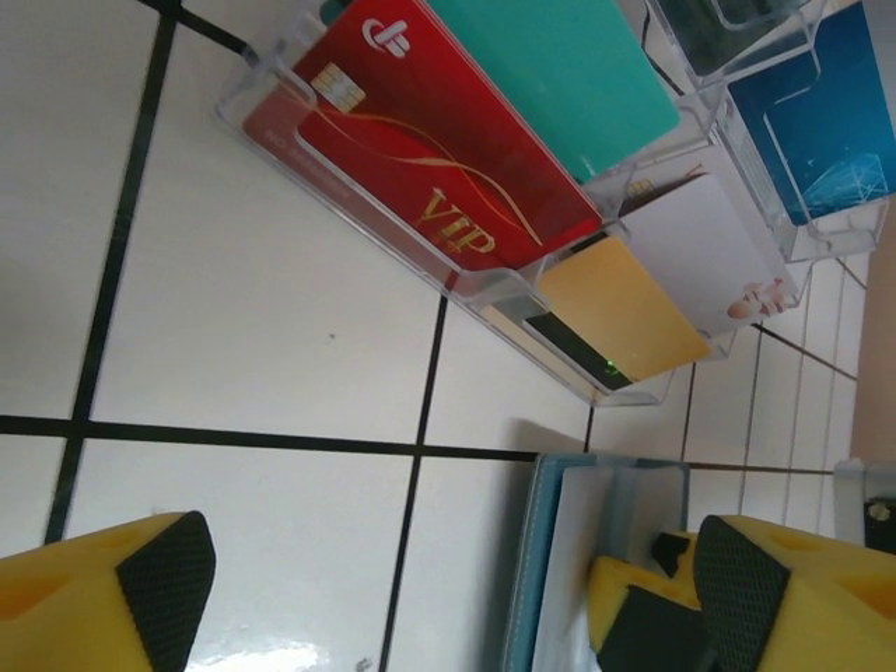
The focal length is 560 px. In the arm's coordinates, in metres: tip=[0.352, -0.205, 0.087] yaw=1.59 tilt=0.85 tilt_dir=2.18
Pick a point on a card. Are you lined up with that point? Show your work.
Card: at (394, 112)
Spot straight below the gripper: (258, 460)
Offset right in the image ≈ 0.020 m
Offset up in the image ≈ 0.089 m
Image right, in the arm's axes = (cos(yaw), sin(yaw)) = (cos(1.59), sin(1.59)) = (-0.019, 1.000)
Image up, in the arm's axes = (-sin(yaw), cos(yaw)) = (-1.000, -0.019)
Move = offset right × image right + offset up × image up = 0.020 × (-0.019, 1.000) + 0.089 × (-1.000, -0.019) = (-0.089, 0.018) m
Goal = tip + move = (0.352, -0.205) + (-0.089, 0.018) = (0.263, -0.187) m
Length of the move = √((-0.089)² + 0.018²) = 0.091 m
Lined up (within 0.02 m)? 0.091 ≥ 0.02, so no
